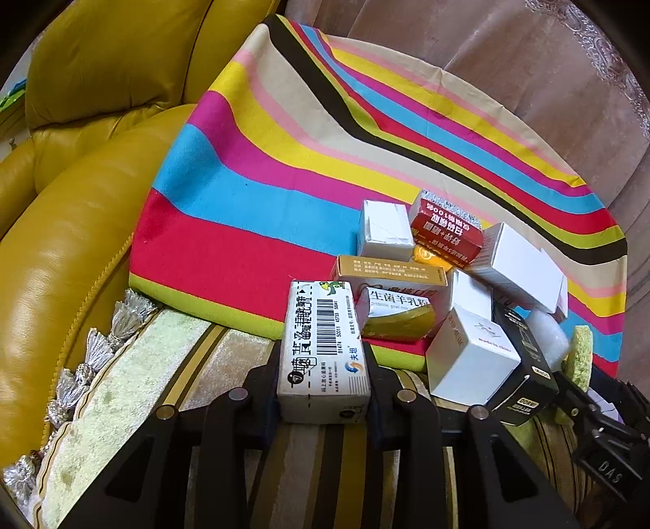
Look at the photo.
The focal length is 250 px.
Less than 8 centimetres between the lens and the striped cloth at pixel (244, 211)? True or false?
False
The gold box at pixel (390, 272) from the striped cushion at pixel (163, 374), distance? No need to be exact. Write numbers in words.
Fourteen centimetres
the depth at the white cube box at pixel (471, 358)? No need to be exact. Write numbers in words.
Ten centimetres
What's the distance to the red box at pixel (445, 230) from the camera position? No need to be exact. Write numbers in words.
Fifteen centimetres
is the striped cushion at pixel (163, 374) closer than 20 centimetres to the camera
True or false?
True
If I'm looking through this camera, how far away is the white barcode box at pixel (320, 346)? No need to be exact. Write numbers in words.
Ten centimetres
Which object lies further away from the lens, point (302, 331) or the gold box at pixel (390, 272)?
The gold box at pixel (390, 272)
